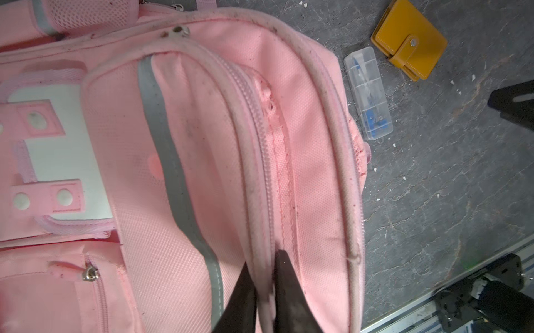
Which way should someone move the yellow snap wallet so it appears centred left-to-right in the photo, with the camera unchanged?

Left

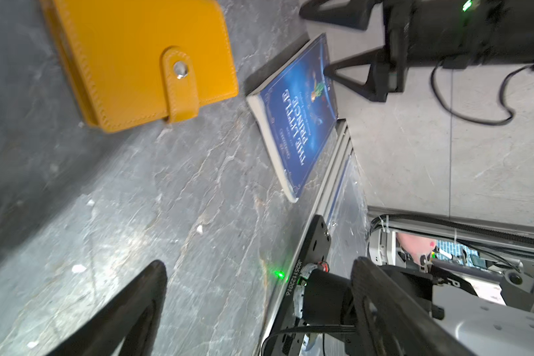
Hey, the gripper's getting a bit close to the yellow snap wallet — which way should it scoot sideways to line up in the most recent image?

Left

